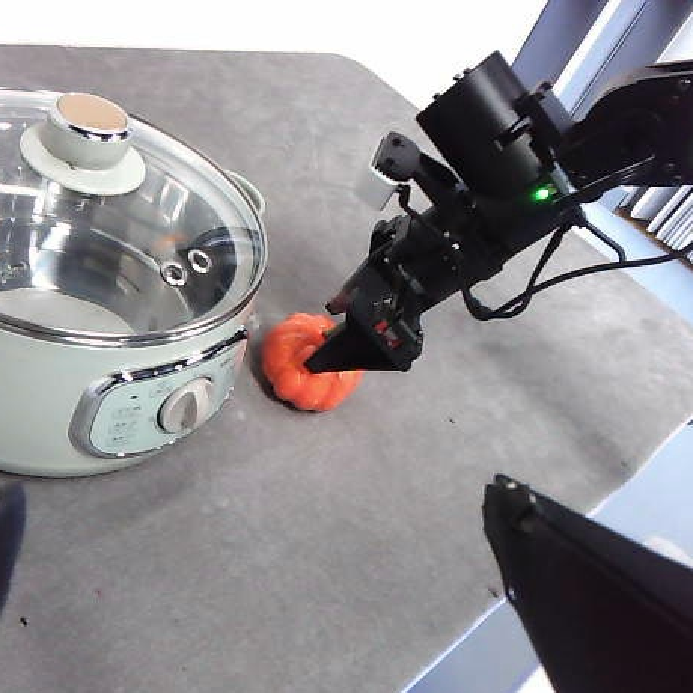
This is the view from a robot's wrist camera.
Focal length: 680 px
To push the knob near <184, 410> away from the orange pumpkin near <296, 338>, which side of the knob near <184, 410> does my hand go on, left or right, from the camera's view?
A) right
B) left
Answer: A) right
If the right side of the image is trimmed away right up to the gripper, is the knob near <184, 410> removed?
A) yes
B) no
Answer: B) no
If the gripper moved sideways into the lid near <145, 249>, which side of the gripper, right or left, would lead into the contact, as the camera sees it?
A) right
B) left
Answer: B) left
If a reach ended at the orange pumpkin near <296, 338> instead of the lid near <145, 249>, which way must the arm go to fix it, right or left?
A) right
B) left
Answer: B) left
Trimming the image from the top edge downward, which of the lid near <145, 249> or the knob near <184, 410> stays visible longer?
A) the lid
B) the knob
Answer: B) the knob
